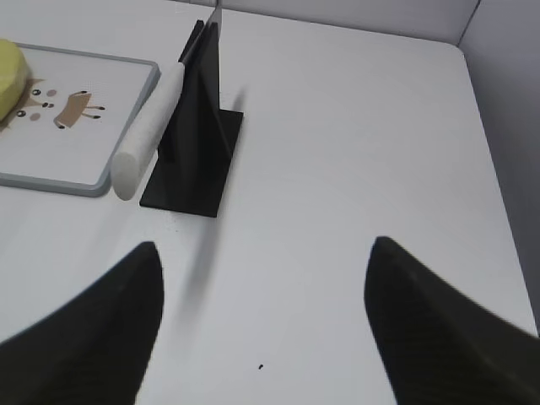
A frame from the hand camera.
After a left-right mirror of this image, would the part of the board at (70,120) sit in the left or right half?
right
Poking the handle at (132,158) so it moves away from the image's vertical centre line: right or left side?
right
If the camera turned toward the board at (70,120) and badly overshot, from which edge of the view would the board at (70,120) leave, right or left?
right
